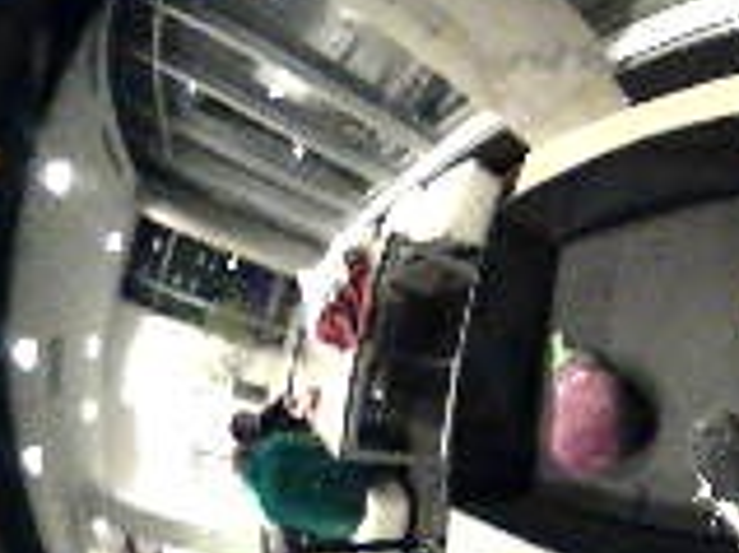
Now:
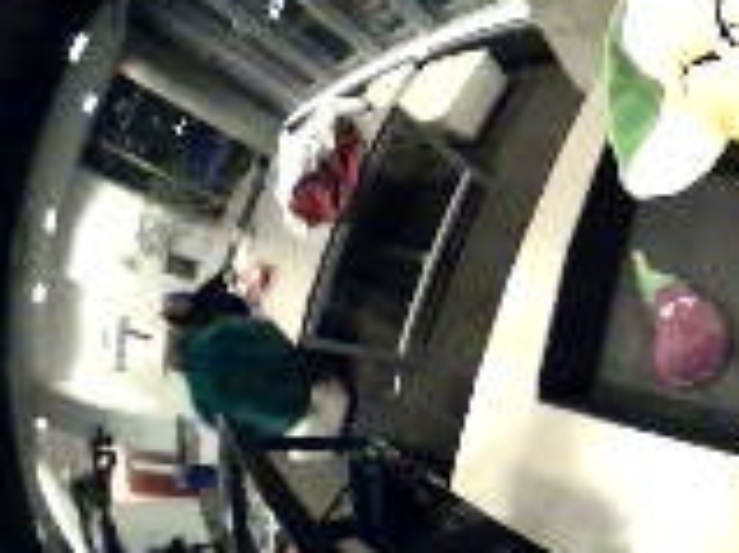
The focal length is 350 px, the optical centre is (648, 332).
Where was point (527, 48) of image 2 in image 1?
[506, 150]
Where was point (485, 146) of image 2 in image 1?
[487, 251]
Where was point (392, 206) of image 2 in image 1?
[424, 319]
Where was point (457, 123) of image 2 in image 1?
[461, 234]
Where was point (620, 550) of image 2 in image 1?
out of view
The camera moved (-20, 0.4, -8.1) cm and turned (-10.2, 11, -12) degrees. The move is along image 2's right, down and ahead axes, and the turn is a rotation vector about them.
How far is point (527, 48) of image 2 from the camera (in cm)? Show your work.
In image 1: (506, 150)
Lens distortion: too large to triangulate
Depth by eye ≈ 168.0 cm
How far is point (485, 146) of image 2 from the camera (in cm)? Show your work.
In image 1: (487, 251)
Lens distortion: too large to triangulate
Depth by eye ≈ 168.0 cm
